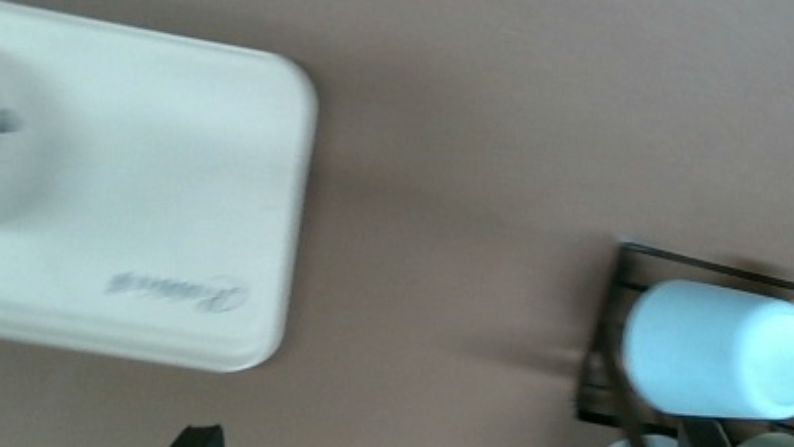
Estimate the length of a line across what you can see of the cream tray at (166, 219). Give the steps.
True size ≈ 22.6 cm
Edge pixels: (47, 344), (97, 21)
Size in the image = √((97 - 47)² + (344 - 21)²) = 327 px
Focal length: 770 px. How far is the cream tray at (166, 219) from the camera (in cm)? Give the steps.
Depth = focal length × true size / size in the image = 770 × 22.6 / 327 = 53.2 cm
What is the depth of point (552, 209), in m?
0.52
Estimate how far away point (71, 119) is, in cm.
49.2
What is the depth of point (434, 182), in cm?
51.1
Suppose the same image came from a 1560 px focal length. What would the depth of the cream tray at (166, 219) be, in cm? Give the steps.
Depth = focal length × true size / size in the image = 1560 × 22.6 / 327 = 107.8 cm
